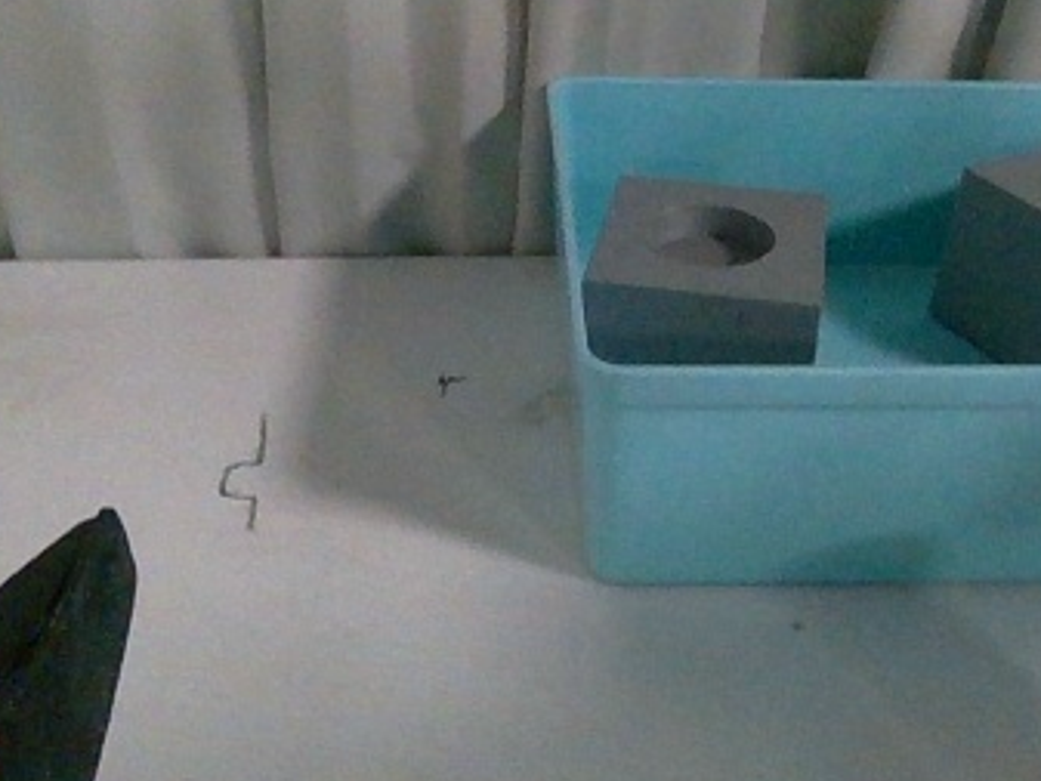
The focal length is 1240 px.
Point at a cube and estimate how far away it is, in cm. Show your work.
Pixel: (705, 276)
Endpoints: (589, 268), (823, 277)
Span in pixels = sqrt((823 - 589)^2 + (277 - 268)^2) = 234 px
True span: about 8.8 cm
Depth = focal length * true span / span in pixels = 1240 * 8.8 / 234 = 46.6 cm
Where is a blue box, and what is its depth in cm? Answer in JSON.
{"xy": [891, 461], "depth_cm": 40.6}
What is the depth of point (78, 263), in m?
0.633
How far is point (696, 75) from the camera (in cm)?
58.7
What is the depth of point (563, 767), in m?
0.381
